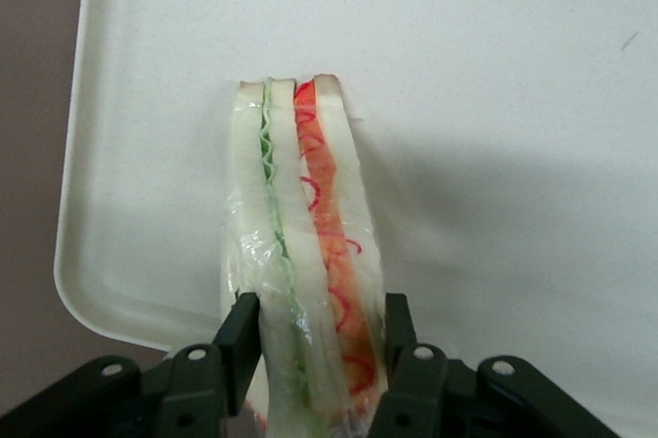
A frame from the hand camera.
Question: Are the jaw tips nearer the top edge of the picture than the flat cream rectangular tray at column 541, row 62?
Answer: No.

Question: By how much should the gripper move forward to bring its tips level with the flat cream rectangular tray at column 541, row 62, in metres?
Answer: 0.057 m more.

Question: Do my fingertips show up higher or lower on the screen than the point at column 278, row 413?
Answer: In the picture, the fingertips appear higher than the point at column 278, row 413.

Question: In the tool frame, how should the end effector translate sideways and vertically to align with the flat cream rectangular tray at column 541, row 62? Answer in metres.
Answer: To line the gripper up with the flat cream rectangular tray at column 541, row 62 in its own frame, it should move 0.096 m to the right and 0.094 m up.

